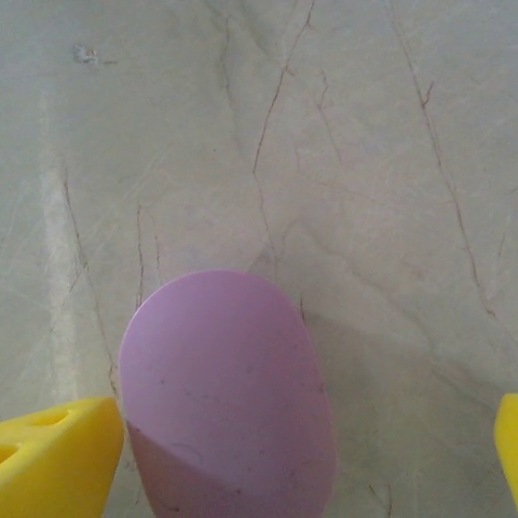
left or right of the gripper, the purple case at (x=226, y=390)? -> left
